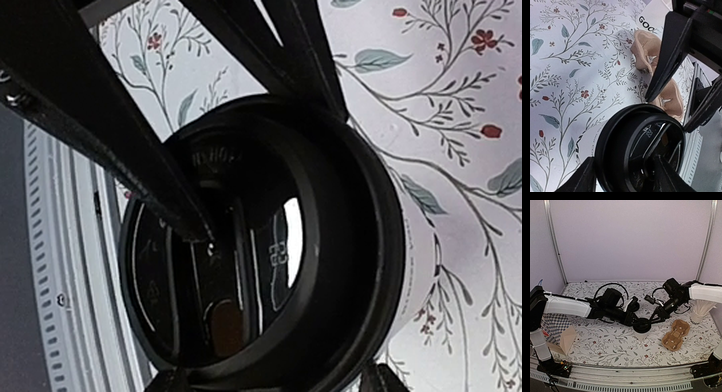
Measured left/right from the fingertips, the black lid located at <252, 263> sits 0.005 metres left.
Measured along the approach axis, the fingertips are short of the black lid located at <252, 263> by 0.022 metres.
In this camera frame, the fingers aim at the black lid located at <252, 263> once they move up.
